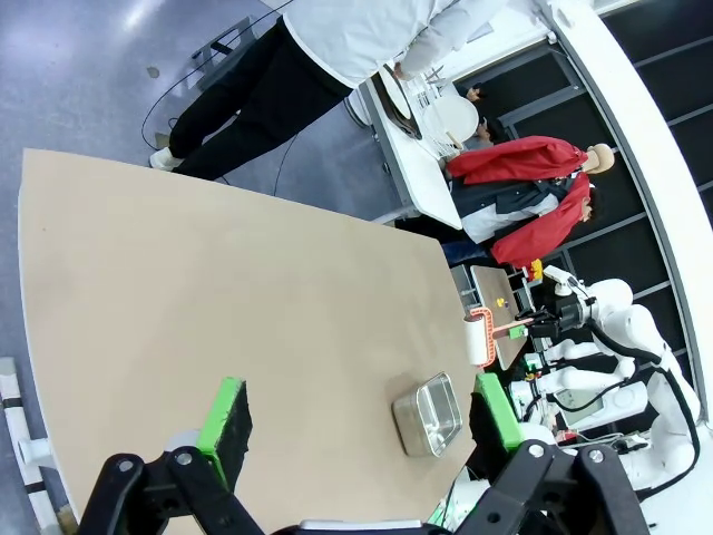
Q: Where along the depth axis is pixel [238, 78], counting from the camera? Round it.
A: About 46 inches.
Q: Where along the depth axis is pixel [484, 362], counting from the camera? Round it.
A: About 32 inches.
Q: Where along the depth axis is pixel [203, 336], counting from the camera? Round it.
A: About 16 inches.
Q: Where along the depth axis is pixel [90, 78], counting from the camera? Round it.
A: About 50 inches.
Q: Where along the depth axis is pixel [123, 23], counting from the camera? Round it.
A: About 58 inches.
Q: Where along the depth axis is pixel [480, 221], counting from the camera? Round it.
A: About 79 inches.
